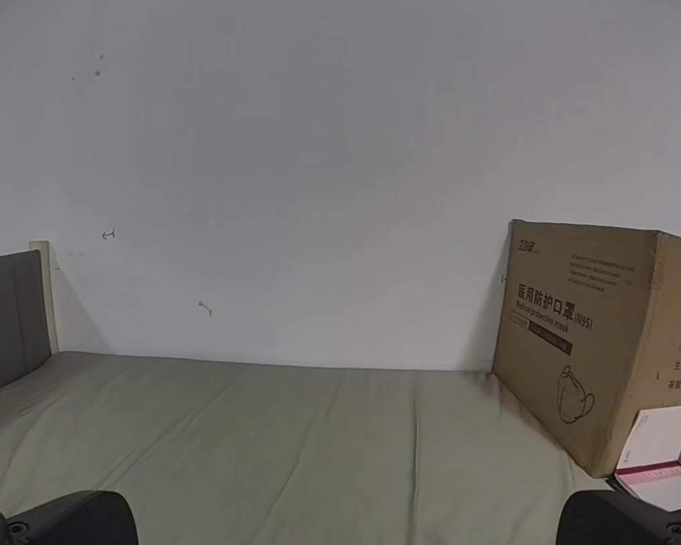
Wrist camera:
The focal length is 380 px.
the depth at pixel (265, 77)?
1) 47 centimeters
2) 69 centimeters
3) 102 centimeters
3
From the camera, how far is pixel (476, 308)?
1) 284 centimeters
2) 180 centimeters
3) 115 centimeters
3
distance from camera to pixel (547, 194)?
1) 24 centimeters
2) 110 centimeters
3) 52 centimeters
2
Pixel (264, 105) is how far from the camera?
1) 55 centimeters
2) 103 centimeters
2
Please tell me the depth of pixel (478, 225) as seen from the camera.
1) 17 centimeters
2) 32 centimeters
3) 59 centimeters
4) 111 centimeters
4
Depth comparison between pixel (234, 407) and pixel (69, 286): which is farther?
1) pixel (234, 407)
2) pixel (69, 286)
2
